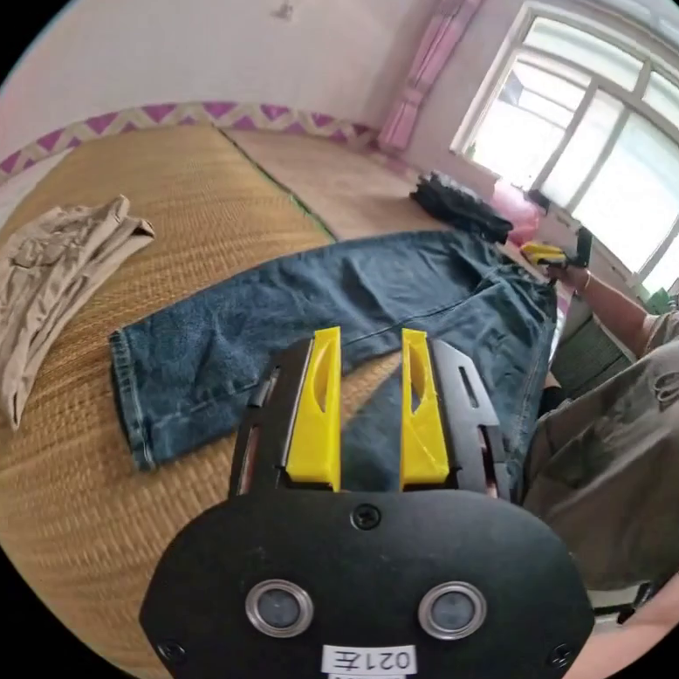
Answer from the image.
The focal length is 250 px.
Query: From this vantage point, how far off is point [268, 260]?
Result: 17.3 inches
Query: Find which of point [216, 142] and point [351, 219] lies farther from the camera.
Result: point [216, 142]
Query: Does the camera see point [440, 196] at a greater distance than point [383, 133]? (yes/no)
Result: no
